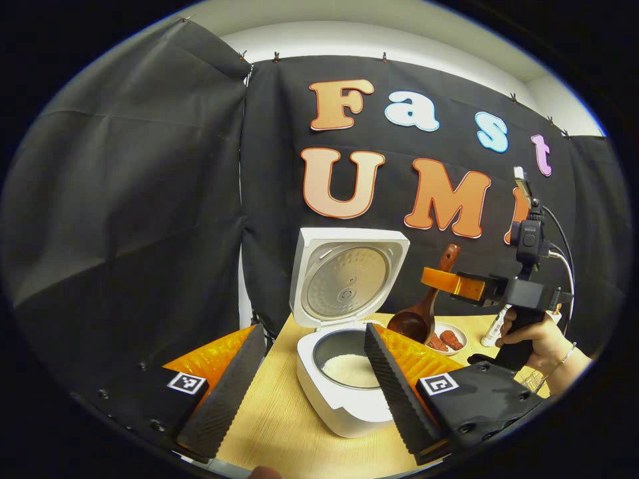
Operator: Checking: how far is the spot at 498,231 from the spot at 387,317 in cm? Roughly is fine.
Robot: 65 centimeters
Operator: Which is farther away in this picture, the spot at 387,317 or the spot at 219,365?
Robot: the spot at 387,317
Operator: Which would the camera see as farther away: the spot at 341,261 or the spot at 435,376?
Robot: the spot at 341,261
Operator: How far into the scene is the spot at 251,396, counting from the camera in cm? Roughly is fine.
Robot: 33 centimeters
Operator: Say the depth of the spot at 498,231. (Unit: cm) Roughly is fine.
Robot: 68 centimeters
